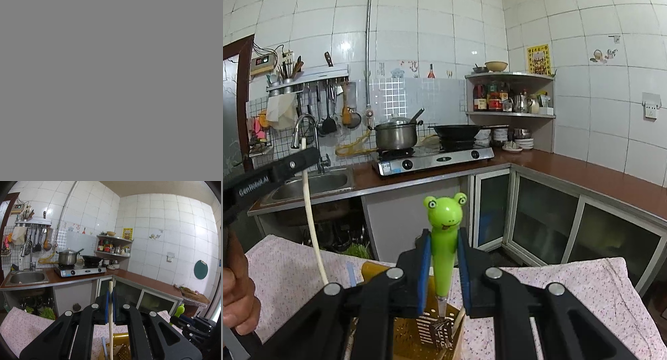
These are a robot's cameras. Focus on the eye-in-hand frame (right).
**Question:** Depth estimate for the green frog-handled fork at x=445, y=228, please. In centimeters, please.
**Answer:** 11.7cm

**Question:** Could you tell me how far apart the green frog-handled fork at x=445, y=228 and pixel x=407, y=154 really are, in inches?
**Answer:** 41.3in

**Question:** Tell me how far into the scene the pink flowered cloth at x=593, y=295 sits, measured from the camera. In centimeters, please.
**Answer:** 29.1cm

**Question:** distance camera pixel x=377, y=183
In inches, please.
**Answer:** 38.0in

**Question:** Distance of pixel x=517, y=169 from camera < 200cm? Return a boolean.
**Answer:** true

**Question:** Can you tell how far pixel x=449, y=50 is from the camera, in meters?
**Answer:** 1.469m

